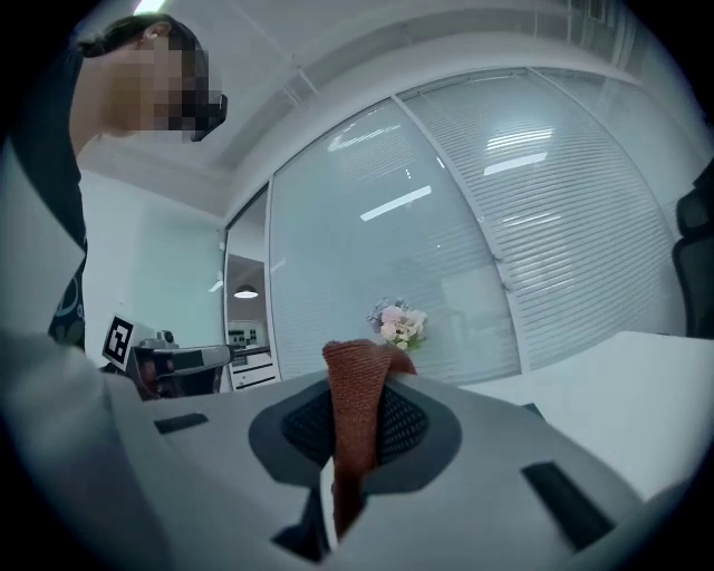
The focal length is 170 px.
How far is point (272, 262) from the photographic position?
1001 millimetres

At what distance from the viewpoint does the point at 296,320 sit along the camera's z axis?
831mm

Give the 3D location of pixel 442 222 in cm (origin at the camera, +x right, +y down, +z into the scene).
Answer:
(29.3, -22.2, 55.0)

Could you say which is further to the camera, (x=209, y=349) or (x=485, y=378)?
(x=485, y=378)

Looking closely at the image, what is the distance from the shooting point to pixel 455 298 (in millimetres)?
505

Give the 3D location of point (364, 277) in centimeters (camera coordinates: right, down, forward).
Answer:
(1.4, -2.8, 67.7)

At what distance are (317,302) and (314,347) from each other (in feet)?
0.705

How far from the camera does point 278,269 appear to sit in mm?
959

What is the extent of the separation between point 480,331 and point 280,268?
3.344 feet

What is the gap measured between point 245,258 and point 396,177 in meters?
2.114

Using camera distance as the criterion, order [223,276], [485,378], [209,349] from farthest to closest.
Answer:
[223,276]
[485,378]
[209,349]

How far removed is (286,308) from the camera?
2.893 feet

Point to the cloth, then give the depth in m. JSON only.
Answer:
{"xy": [357, 412], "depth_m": 0.073}

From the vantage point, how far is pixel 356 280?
0.692 metres

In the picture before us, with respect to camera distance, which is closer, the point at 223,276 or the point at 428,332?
the point at 428,332

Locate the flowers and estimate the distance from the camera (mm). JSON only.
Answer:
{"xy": [398, 322], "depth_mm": 429}

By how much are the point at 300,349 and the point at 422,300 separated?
0.633 m

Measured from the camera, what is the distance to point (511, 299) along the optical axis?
0.411m

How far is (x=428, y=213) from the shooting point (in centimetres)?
57.8
